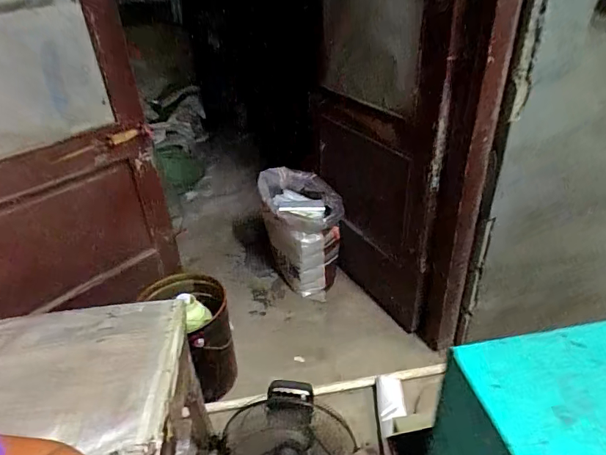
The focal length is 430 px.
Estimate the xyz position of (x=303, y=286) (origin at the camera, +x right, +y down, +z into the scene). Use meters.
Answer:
(0.002, 0.242, 1.756)

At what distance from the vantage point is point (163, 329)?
37.30 inches

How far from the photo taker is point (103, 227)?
4.808ft

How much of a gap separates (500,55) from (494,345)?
2.892 feet

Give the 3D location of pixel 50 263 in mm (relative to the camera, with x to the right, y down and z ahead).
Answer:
(-802, 113, 1361)

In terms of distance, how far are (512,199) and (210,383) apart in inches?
42.06

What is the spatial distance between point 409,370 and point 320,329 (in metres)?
0.348

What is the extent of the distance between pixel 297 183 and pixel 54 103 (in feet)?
2.958

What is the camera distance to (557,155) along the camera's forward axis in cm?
111.8

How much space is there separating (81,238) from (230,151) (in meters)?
1.478

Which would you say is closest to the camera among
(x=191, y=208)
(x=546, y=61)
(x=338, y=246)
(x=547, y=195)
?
(x=546, y=61)

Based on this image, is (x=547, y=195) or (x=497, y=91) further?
(x=547, y=195)

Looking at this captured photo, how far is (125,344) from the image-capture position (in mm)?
921

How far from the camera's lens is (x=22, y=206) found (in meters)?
1.235

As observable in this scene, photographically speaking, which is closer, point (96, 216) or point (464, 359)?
point (464, 359)

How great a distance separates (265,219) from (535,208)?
3.336 ft

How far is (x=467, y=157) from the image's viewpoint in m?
1.169

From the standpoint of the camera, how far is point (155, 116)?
8.772 feet

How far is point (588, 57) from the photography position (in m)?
0.987

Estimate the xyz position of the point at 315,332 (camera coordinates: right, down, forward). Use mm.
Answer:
(44, 380, 1556)

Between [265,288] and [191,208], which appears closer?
[265,288]

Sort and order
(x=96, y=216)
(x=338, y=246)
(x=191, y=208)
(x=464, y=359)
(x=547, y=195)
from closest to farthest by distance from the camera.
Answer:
(x=464, y=359) → (x=547, y=195) → (x=96, y=216) → (x=338, y=246) → (x=191, y=208)

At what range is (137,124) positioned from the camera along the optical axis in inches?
57.75
